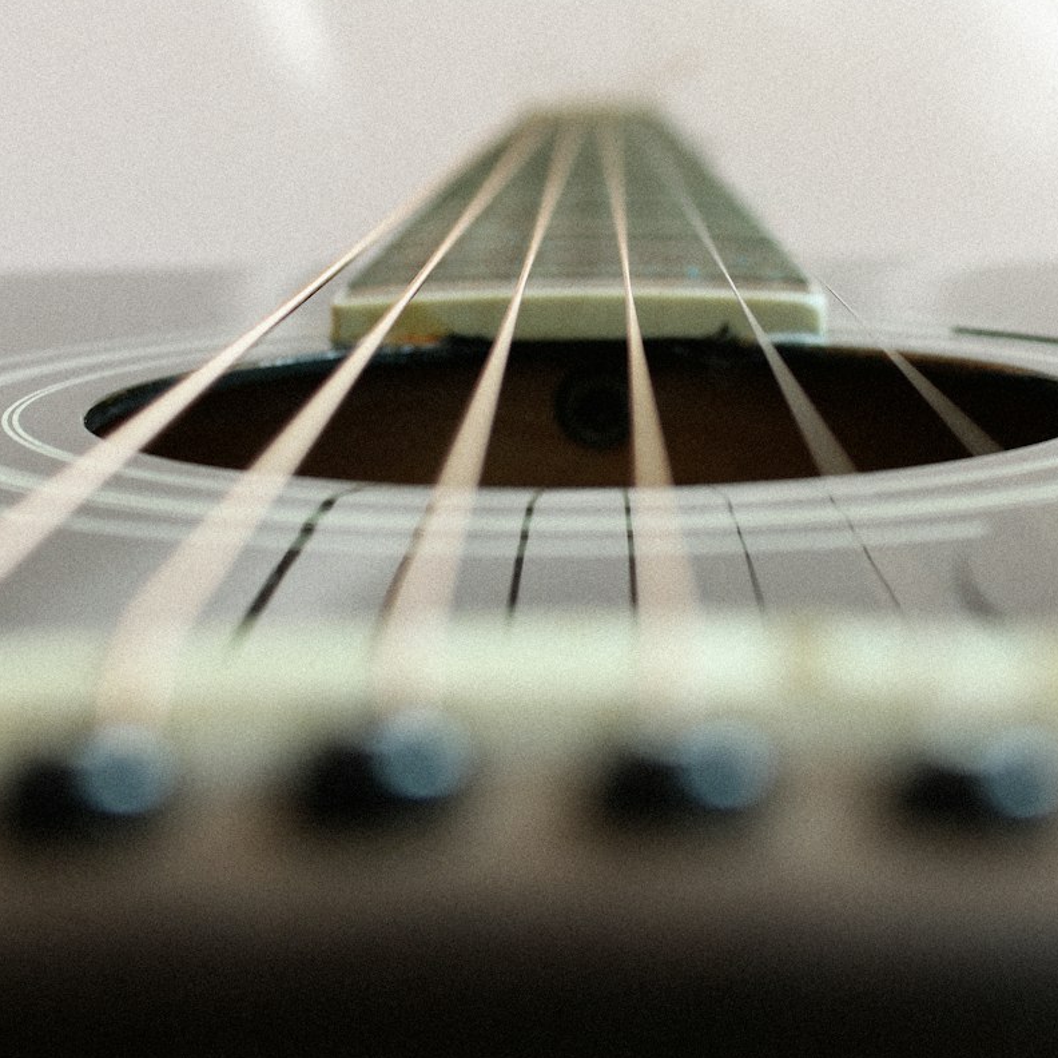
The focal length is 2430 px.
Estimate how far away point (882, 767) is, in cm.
12.7
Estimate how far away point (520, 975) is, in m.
0.122
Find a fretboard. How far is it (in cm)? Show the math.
Pixel: (589, 249)
Edge pixels: (361, 273), (778, 245)
Span in pixels = sqrt((778 - 361)**2 + (273 - 245)**2) = 418 px
Physical span ~ 4.8 cm
Distance from the camera = focal length * physical span / span in pixels = 2430 * 4.8 / 418 = 27.9 cm
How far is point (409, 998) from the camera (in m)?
0.121
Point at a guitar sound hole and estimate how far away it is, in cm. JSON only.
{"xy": [591, 413], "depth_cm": 25.7}
